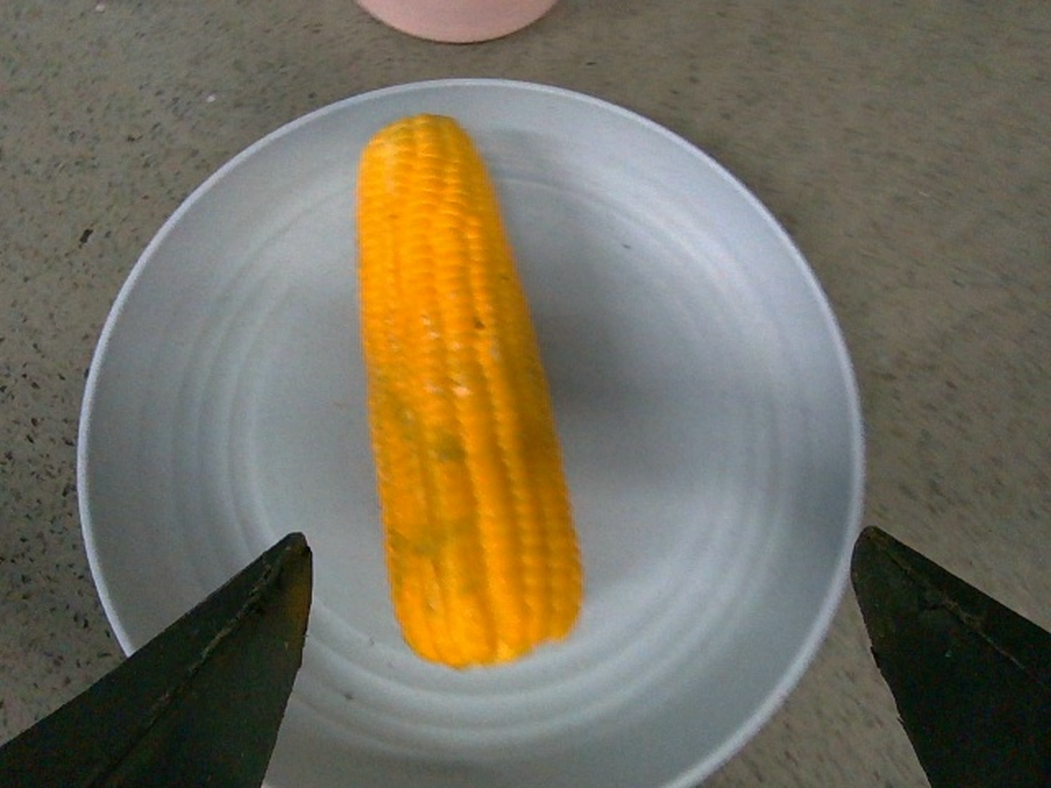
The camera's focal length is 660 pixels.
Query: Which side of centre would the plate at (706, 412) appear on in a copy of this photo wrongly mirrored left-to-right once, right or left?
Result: left
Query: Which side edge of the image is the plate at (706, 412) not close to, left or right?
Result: left
